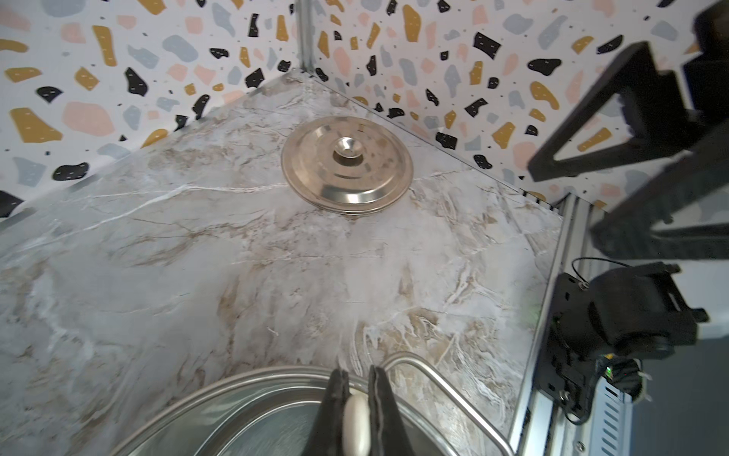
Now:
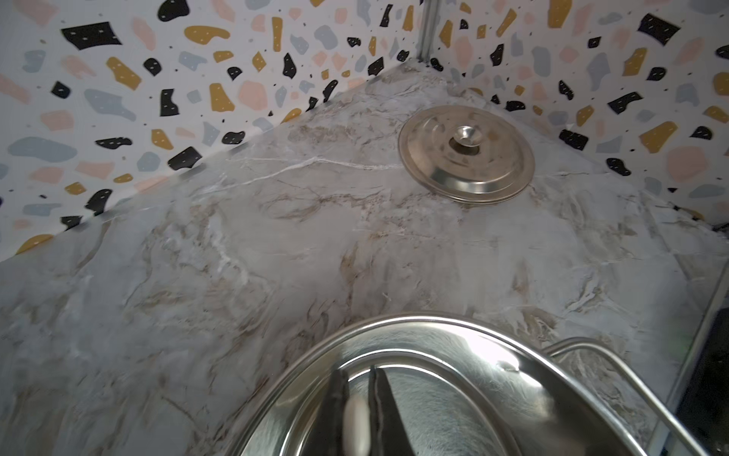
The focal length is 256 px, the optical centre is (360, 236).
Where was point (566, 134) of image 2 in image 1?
[440, 136]
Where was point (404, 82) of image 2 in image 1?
[287, 94]
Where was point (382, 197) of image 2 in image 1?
[265, 221]
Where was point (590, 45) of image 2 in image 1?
[442, 57]
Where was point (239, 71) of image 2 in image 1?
[57, 91]
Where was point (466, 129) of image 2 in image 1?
[346, 140]
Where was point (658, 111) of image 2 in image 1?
[500, 113]
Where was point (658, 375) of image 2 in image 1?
[518, 343]
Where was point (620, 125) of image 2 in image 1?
[477, 126]
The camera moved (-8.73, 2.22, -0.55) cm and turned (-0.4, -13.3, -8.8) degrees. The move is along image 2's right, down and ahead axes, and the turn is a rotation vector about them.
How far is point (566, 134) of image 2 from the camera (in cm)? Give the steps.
Same point in image 1: (440, 136)
Lens distortion: small
With the camera's turn undone = (440, 136) rotated by (0.4, 13.3, 8.8) degrees = (529, 142)
Shift in x = 529 − 566 = -37 px
Pixels from centre = 529 − 360 = 169 px
Depth = (focal length × move right − pixels from centre × move ahead) / shift = (256 × (-8.73) − 169 × (-0.55)) / (-37) = (-2234.88 − (-92.95)) / (-37) = -2141.93 / (-37) = 57.9 cm
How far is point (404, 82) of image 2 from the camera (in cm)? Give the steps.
Same point in image 1: (287, 94)
Lens distortion: small, but non-square pixels can throw off triangulation
Estimated depth ≈ 62.4 cm
